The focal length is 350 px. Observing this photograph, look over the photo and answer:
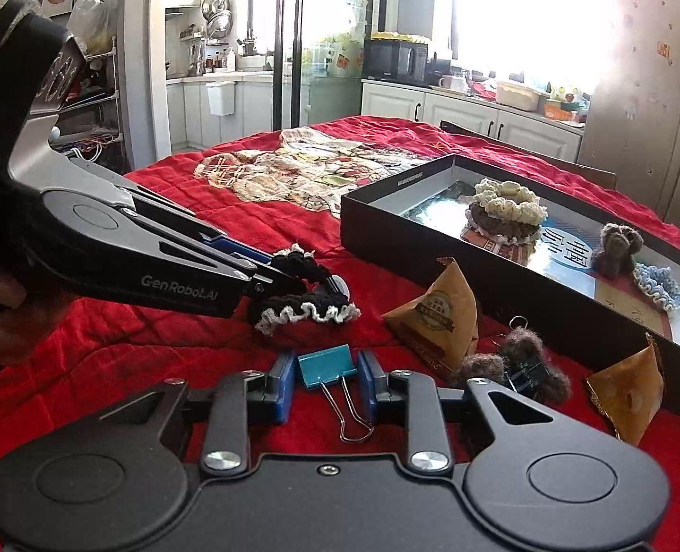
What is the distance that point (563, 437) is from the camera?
5.7 centimetres

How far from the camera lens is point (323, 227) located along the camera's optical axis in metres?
0.287

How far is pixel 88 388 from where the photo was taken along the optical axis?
0.138m

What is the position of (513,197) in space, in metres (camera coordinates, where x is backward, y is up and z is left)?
(-0.296, 0.073, -0.163)

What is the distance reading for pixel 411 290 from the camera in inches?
8.90

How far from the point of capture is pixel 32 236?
0.077m

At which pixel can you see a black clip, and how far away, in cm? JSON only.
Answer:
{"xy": [526, 372], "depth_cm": 13.3}

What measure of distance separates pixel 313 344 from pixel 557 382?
12.2cm

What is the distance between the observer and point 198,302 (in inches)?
4.84

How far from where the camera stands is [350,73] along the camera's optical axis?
207.9 cm

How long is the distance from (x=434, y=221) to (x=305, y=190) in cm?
14.0

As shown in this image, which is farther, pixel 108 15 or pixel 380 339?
pixel 108 15

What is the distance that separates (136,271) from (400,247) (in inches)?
6.59

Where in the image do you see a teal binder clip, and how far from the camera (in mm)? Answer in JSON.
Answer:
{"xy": [327, 365], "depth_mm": 147}

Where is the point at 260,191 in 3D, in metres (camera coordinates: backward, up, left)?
(-0.352, 0.088, 0.082)

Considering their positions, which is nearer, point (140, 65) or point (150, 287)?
point (150, 287)

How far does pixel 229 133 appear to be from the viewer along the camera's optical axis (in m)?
2.785

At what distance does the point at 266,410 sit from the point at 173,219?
0.422 ft

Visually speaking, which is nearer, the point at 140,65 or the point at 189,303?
the point at 189,303
